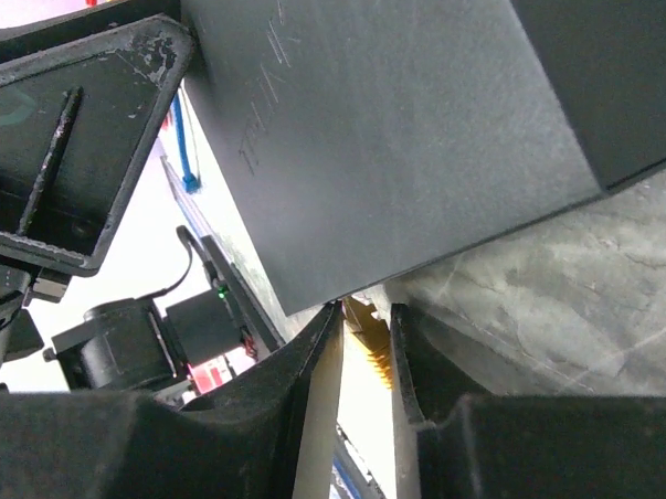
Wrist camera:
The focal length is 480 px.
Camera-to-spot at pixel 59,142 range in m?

0.153 meters.

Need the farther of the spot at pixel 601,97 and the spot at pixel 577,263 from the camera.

The spot at pixel 577,263.

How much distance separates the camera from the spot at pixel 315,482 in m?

0.083 meters.

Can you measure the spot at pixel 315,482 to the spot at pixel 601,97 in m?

0.073 meters.

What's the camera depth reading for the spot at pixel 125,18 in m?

0.162 meters.

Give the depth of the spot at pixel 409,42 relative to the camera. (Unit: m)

0.059 meters.

